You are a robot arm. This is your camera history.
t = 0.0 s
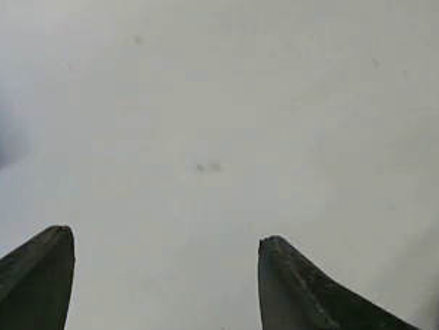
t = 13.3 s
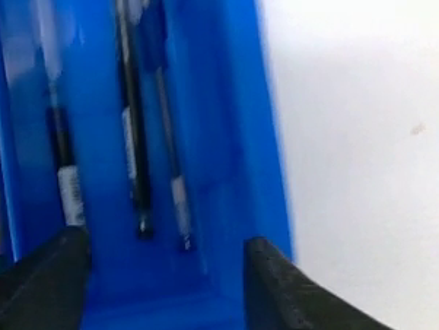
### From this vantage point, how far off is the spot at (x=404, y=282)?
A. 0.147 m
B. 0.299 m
B

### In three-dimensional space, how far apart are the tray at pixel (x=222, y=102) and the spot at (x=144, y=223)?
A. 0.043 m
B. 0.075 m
B

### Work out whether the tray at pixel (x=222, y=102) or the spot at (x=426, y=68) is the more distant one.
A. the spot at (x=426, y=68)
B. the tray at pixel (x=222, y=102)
A

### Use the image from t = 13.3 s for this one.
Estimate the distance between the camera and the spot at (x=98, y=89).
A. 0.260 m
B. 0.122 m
A

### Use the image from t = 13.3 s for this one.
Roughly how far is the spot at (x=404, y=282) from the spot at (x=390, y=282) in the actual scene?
0.008 m

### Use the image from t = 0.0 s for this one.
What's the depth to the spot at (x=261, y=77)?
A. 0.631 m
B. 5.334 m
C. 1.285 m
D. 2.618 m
A

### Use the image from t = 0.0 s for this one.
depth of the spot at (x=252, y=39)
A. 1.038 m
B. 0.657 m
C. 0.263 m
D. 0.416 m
B

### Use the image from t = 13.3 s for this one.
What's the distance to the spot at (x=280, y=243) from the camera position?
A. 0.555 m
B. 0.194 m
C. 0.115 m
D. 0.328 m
B

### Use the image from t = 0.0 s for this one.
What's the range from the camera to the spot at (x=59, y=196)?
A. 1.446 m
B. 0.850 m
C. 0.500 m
C

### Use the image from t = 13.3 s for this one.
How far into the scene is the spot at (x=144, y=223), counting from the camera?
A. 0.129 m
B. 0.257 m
B

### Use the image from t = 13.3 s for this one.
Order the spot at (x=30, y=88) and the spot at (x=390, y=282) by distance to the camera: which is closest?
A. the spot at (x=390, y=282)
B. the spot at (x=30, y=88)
B

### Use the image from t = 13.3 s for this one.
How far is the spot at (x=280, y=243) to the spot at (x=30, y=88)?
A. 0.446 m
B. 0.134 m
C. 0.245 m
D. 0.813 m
B

